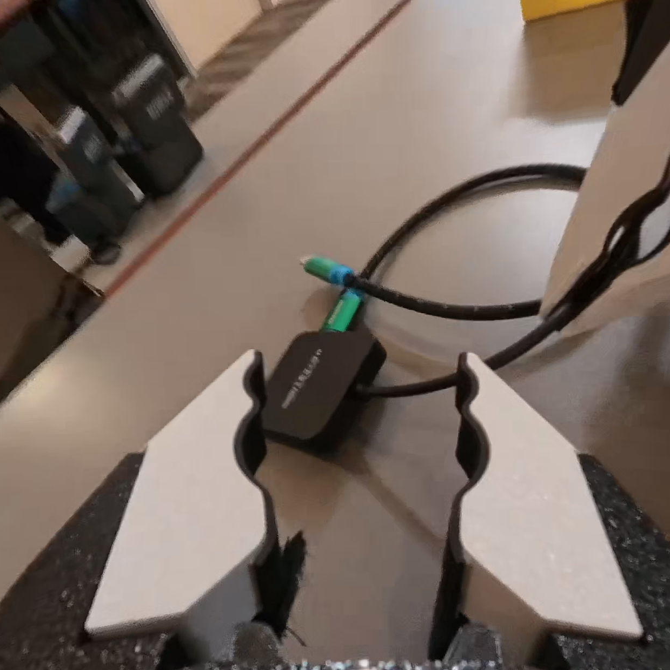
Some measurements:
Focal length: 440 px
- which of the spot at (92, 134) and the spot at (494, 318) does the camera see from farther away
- The spot at (92, 134) is further.
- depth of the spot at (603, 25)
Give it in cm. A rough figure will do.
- Somewhere near 34 centimeters.
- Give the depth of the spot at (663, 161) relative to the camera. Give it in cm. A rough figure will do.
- 13 centimeters.
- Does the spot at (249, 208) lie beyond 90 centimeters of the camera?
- no
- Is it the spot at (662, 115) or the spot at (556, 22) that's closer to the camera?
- the spot at (662, 115)
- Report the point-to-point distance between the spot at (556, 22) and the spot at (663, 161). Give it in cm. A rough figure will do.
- Looks like 33 centimeters.
